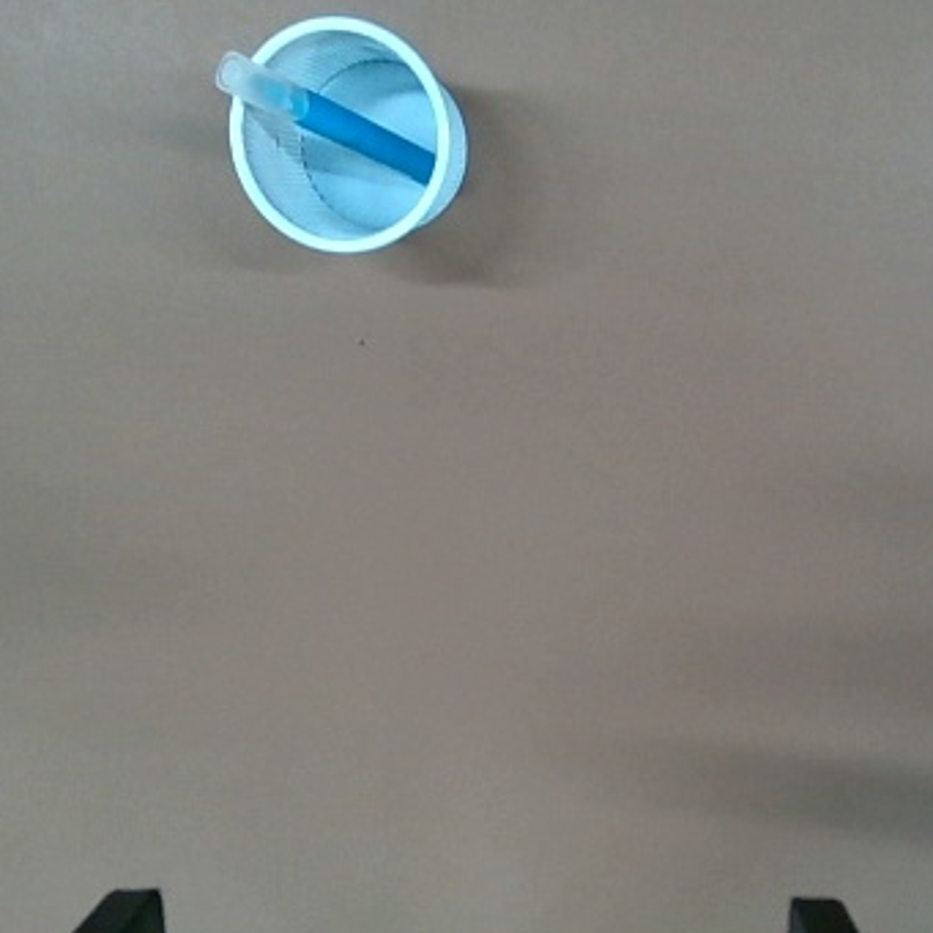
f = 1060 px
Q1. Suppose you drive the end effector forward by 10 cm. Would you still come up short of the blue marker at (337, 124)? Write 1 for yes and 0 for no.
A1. 1

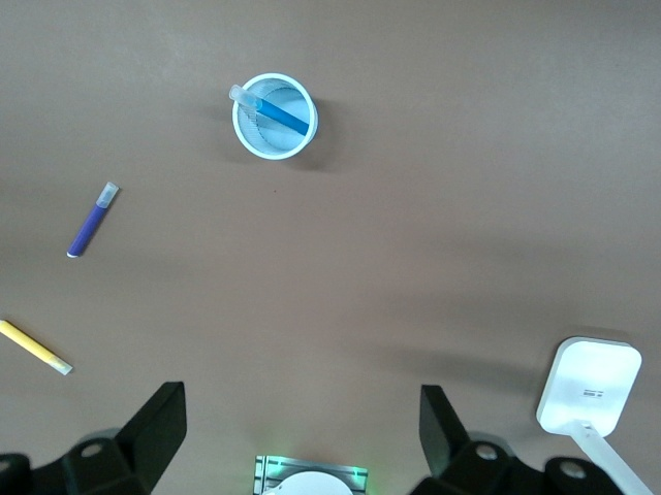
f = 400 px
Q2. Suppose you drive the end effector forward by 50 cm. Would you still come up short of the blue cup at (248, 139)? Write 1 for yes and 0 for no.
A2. 0

